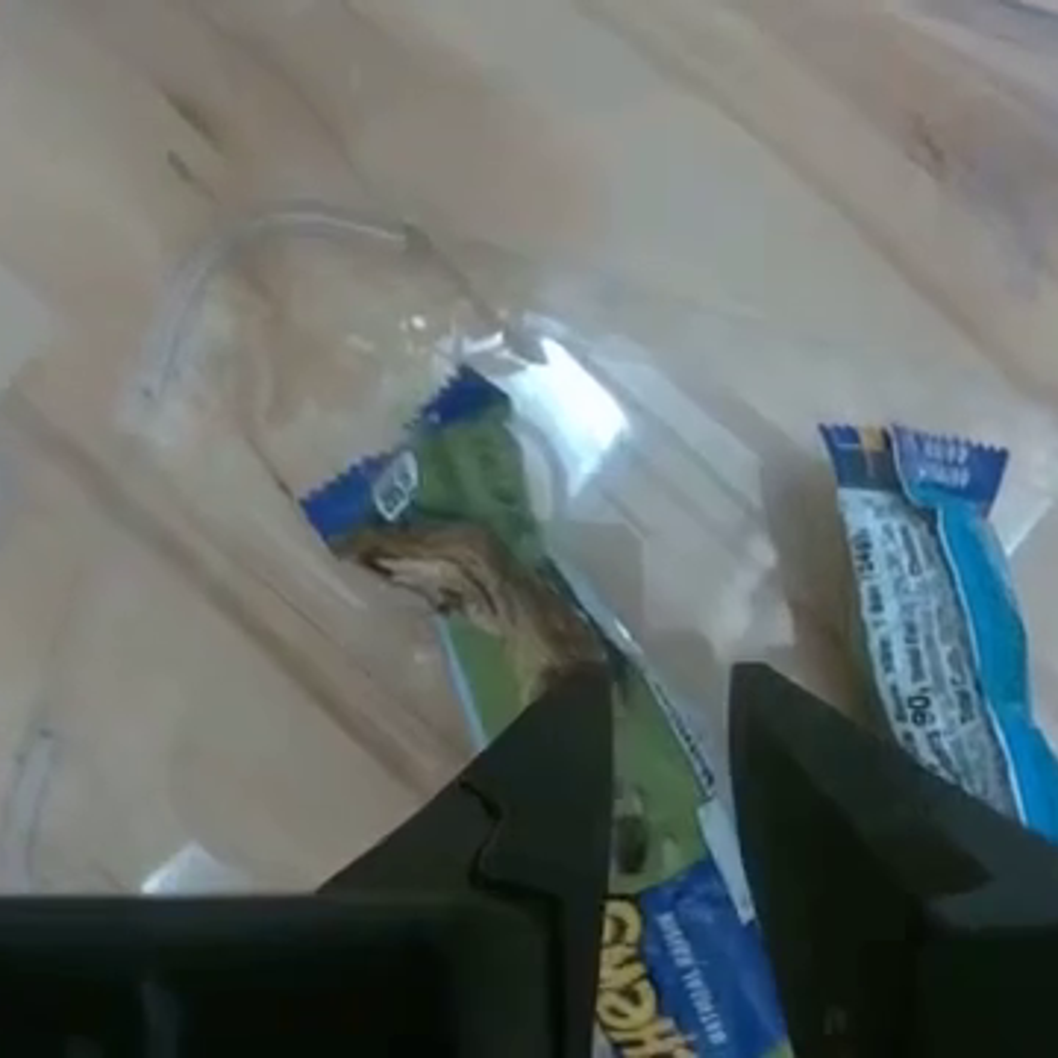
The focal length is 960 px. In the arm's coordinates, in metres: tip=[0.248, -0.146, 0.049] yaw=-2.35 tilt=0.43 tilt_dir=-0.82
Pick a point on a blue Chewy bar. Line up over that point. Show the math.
Blue Chewy bar: at (918, 480)
Spot straight below the gripper: (635, 662)
Gap right in the picture: about 0.045 m
Gap up in the picture: about 0.031 m
Picture right, in the arm's axes = (cos(yaw), sin(yaw)) = (cos(-2.35), sin(-2.35)) = (-0.703, -0.711)
Picture up, in the arm's axes = (-sin(yaw), cos(yaw)) = (0.711, -0.703)
Move = gap right * picture right + gap up * picture up = 0.045 * (-0.703, -0.711) + 0.031 * (0.711, -0.703) = (-0.010, -0.054) m
New position = tip + move = (0.248, -0.146) + (-0.010, -0.054) = (0.238, -0.200) m
Distance to move = sqrt((-0.010)^2 + (-0.054)^2) = 0.055 m
Lined up before moving (within 0.02 m)? 0.055 >= 0.02, so no
